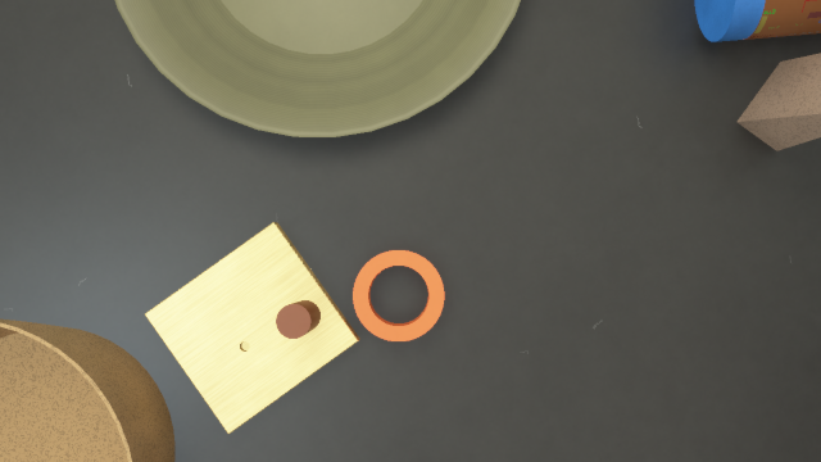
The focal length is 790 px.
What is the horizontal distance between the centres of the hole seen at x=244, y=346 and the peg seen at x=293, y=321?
3.6cm
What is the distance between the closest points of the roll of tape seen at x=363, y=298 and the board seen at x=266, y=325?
0.7cm
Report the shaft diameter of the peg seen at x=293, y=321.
1.7cm
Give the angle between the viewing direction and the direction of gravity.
3 deg
